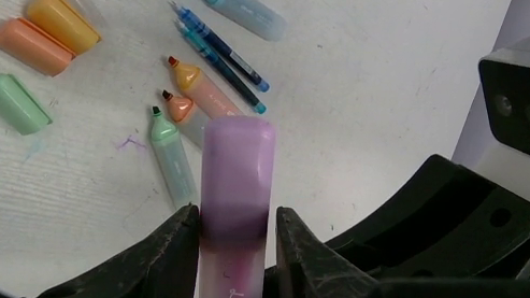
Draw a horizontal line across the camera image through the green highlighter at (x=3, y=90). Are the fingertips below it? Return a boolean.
True.
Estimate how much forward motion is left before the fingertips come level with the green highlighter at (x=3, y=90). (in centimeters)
Approximately 11.1 cm.
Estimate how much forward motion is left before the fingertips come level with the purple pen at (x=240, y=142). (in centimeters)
Approximately 0.9 cm.
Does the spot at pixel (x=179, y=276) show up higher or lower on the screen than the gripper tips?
Lower.
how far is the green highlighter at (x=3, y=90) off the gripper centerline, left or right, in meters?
Left 0.144 m.
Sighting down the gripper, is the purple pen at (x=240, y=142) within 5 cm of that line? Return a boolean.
True
